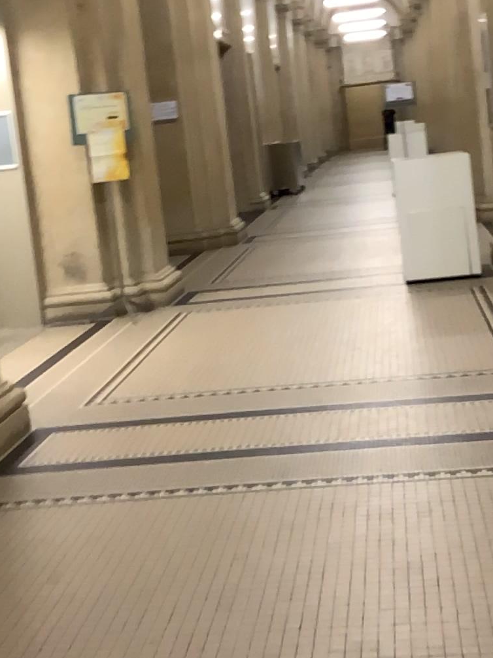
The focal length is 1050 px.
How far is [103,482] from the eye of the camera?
448cm

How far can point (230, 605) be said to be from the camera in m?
3.25

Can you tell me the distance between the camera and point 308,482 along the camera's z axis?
422 cm

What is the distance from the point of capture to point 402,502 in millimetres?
3892

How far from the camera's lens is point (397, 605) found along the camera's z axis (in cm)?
312

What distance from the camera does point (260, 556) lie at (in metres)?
3.58
